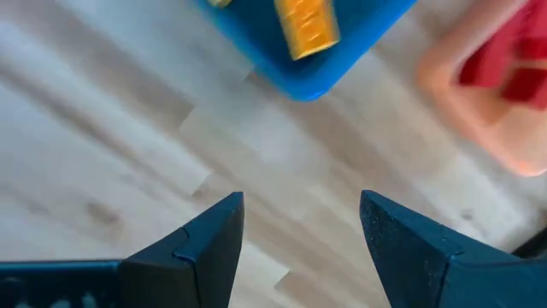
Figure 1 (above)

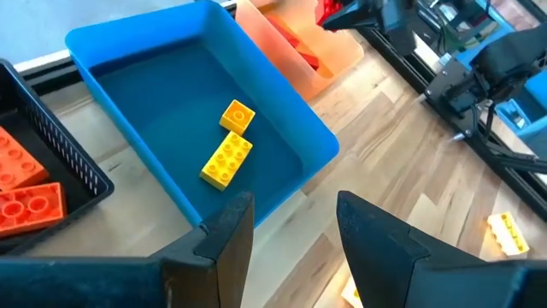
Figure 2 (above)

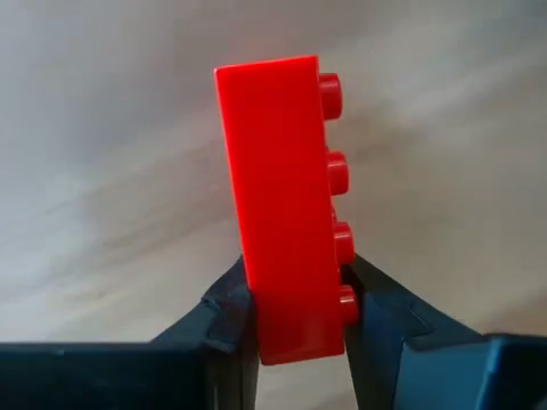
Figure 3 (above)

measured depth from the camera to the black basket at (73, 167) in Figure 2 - 25.8cm
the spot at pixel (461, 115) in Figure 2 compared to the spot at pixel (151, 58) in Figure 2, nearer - The spot at pixel (151, 58) in Figure 2
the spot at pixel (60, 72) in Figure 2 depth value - 28.6cm
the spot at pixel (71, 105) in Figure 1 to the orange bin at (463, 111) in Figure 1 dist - 35.4cm
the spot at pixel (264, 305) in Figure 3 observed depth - 8.0cm
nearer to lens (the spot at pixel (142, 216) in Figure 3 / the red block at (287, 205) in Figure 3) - The red block at (287, 205) in Figure 3
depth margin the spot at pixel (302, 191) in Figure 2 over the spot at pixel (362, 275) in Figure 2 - 27.9cm
